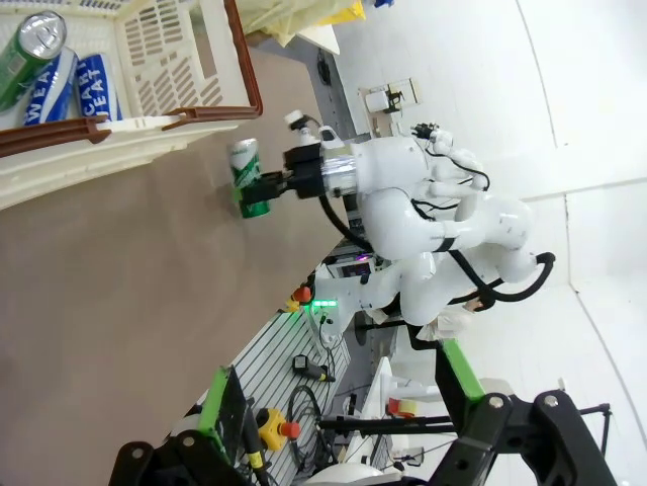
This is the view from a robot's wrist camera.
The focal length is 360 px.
In the comparison between the point at column 613, row 397 and the point at column 592, row 149, the closer to the camera is the point at column 613, row 397.
The point at column 131, row 92 sits 0.43 m from the camera.
Relative to the camera, the point at column 624, row 327 sits at a depth of 2.85 m.
Comparing the point at column 537, row 78 with the point at column 615, row 429, the object at greater depth is the point at column 537, row 78.
The point at column 615, row 429 and the point at column 624, row 327 sit about 1.43 m from each other.
The point at column 612, row 450 has a depth from the camera of 1.77 m.
The point at column 537, row 78 and the point at column 131, row 92 are 4.63 m apart.
